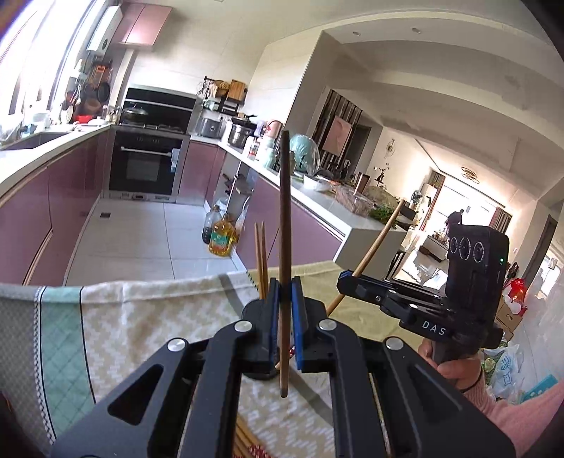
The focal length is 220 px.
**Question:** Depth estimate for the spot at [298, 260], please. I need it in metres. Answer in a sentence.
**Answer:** Seen from the camera, the spot at [298, 260] lies at a depth of 1.061 meters.

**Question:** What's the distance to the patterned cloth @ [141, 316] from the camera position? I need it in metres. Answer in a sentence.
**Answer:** Along the camera's viewing axis, the patterned cloth @ [141, 316] is 0.255 meters out.

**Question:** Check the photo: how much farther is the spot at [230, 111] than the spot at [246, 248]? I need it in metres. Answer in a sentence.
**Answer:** The distance from the camera to the spot at [230, 111] exceeds that to the spot at [246, 248] by 0.927 meters.

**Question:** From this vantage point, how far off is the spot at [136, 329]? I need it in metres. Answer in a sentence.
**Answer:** The spot at [136, 329] lies at roughly 0.235 meters from the camera.

